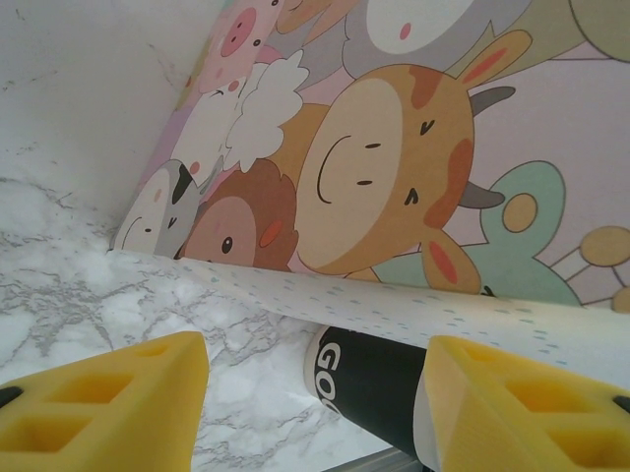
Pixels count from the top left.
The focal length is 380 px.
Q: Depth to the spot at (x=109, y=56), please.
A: around 6.7 in
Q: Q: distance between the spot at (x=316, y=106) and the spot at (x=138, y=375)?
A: around 3.4 in
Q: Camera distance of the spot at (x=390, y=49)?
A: around 4.0 in
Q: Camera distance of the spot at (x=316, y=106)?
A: around 4.5 in
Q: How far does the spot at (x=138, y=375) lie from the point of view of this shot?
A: around 2.7 in
